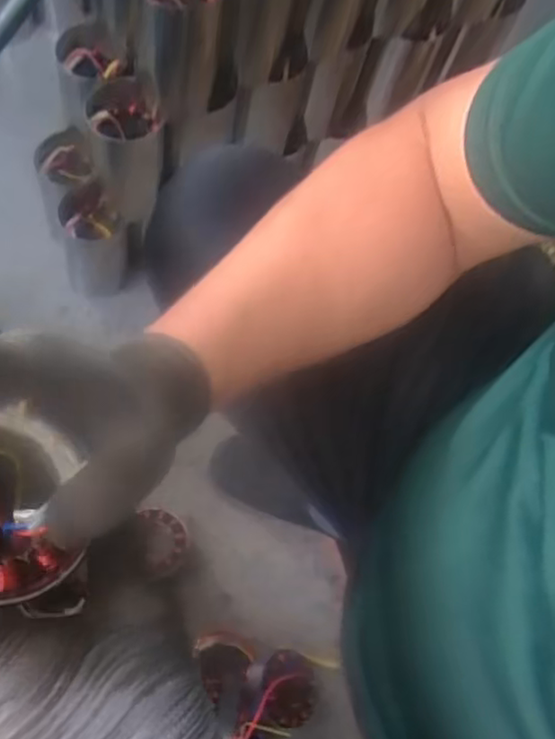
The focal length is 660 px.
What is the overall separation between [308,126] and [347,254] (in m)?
0.59

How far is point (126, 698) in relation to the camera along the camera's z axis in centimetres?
22.4

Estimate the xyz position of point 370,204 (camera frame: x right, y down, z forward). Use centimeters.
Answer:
(4.4, -8.5, 40.5)

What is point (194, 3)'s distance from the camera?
0.72m

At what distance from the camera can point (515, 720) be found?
36.8 centimetres

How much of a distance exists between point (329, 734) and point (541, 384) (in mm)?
562

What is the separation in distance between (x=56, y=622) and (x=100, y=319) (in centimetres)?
75.0

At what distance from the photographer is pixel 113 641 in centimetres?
23.4

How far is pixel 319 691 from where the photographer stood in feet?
2.48

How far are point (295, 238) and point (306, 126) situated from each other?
1.910ft

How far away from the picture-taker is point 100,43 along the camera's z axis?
836 mm

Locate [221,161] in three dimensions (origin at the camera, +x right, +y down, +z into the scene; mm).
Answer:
(-47, -138, 496)

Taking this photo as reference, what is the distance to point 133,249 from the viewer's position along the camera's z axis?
0.90m

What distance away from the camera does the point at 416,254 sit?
1.405 feet

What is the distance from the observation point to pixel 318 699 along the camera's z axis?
0.75 metres

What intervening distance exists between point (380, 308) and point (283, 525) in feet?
1.59

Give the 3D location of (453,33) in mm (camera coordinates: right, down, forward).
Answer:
(185, -375, 921)

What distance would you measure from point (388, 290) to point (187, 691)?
267 millimetres
